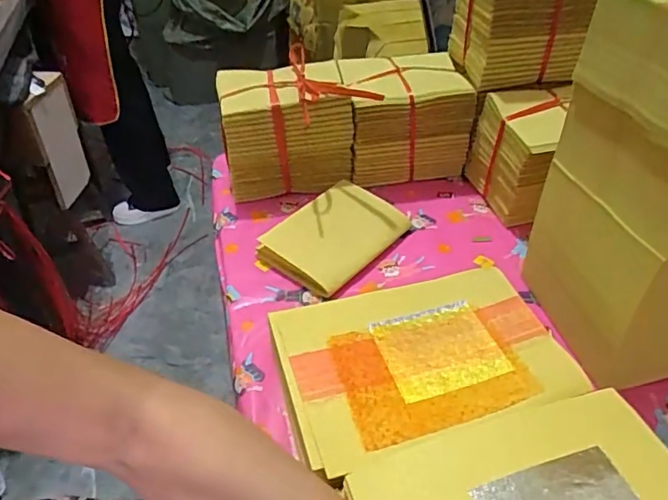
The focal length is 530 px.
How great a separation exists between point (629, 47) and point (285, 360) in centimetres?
38.0

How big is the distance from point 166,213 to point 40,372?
1.629 meters

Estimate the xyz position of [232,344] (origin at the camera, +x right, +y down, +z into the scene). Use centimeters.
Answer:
(-10.4, 9.7, 54.2)

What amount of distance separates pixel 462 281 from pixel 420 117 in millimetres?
247

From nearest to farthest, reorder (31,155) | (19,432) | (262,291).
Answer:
(19,432)
(262,291)
(31,155)

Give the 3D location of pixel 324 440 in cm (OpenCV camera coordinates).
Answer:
(-0.7, 14.6, 40.6)

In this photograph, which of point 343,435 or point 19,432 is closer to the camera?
point 19,432

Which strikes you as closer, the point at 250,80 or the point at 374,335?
the point at 374,335

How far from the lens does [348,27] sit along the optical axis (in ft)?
5.758

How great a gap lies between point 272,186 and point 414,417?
0.380 m

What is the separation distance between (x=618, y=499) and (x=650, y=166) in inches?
9.37

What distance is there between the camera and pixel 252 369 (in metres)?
0.505

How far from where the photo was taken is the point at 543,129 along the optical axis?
57.3 cm

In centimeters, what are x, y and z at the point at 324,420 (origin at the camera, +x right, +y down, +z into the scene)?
(-0.8, 13.5, 42.1)

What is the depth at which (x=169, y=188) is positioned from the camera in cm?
187.1

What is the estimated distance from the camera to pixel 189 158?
2.191m

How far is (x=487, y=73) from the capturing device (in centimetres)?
65.5

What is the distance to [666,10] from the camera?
0.366 metres

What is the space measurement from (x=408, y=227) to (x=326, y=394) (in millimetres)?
279

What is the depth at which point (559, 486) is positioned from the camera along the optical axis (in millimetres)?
364

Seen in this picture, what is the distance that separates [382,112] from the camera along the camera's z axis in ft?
2.168

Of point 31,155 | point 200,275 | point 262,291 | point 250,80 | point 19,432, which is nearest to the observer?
point 19,432

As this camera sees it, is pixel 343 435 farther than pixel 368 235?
No
